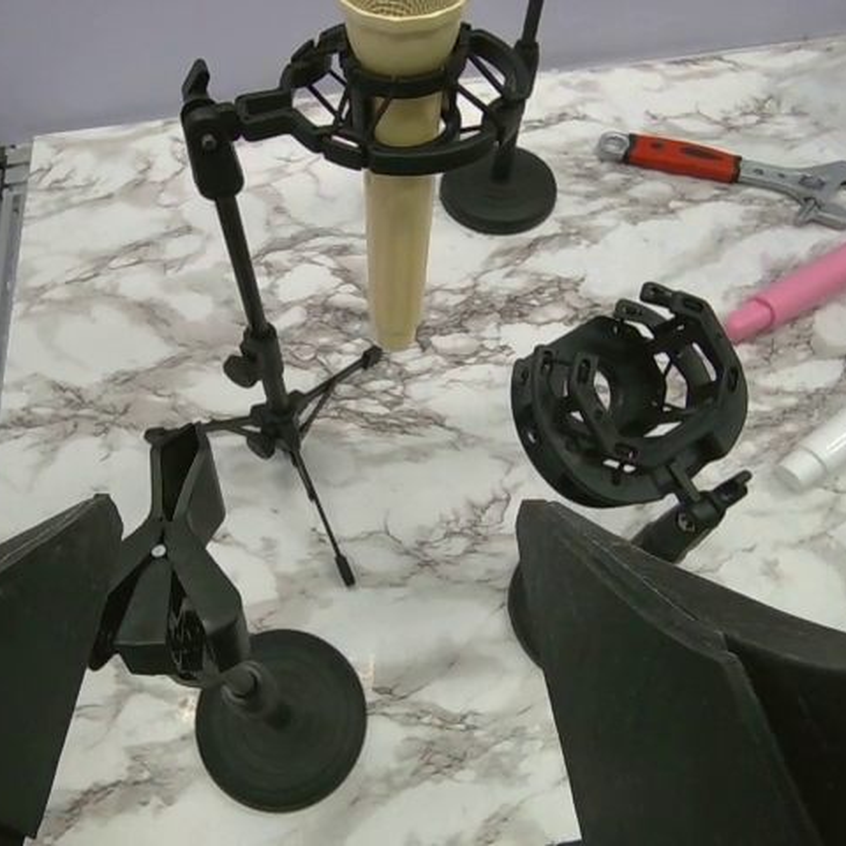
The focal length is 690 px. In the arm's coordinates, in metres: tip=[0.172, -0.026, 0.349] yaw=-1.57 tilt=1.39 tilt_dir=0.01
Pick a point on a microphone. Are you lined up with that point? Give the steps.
Microphone: at (400, 39)
Going straight down, the gripper lands at: (356, 717)
Offset right in the picture ≈ 0.024 m
Offset up in the picture ≈ 0.189 m
Picture right, in the arm's axes = (cos(yaw), sin(yaw)) = (cos(-1.57), sin(-1.57)) = (0.001, -1.000)
Picture up, in the arm's axes = (-sin(yaw), cos(yaw)) = (1.000, 0.001)
Move = offset right × picture right + offset up × picture up = 0.024 × (0.001, -1.000) + 0.189 × (1.000, 0.001) = (0.189, -0.024) m
Target = tip + move = (0.172, -0.026) + (0.189, -0.024) = (0.361, -0.050) m
Distance to move = √(0.189² + (-0.024)²) = 0.191 m
Lined up (within 0.02 m)? 0.191 ≥ 0.02, so no
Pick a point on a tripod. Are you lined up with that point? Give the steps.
Tripod: at (274, 427)
Going straight down, the gripper lands at: (356, 717)
Offset right in the picture ≈ -0.055 m
Offset up in the picture ≈ 0.179 m
Picture right, in the arm's axes = (cos(yaw), sin(yaw)) = (cos(-1.57), sin(-1.57)) = (0.001, -1.000)
Picture up, in the arm's axes = (-sin(yaw), cos(yaw)) = (1.000, 0.001)
Move = offset right × picture right + offset up × picture up = -0.055 × (0.001, -1.000) + 0.179 × (1.000, 0.001) = (0.179, 0.055) m
Target = tip + move = (0.172, -0.026) + (0.179, 0.055) = (0.351, 0.029) m
Distance to move = √(0.179² + 0.055²) = 0.187 m
Lined up (within 0.02 m)? 0.187 ≥ 0.02, so no
